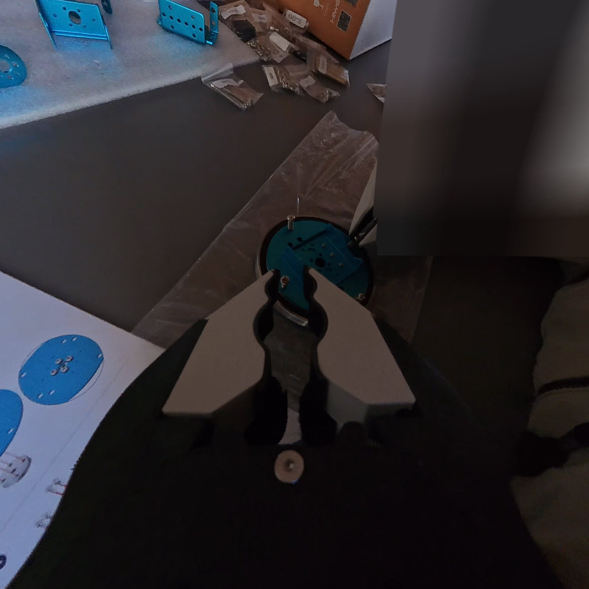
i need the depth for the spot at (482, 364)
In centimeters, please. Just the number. 21.3
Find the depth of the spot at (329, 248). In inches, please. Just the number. 7.5
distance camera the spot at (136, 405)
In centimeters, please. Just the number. 6.5
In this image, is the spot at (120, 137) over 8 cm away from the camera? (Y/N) Y
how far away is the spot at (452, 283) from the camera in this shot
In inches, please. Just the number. 9.5
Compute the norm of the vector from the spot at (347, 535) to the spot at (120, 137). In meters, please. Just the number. 0.274
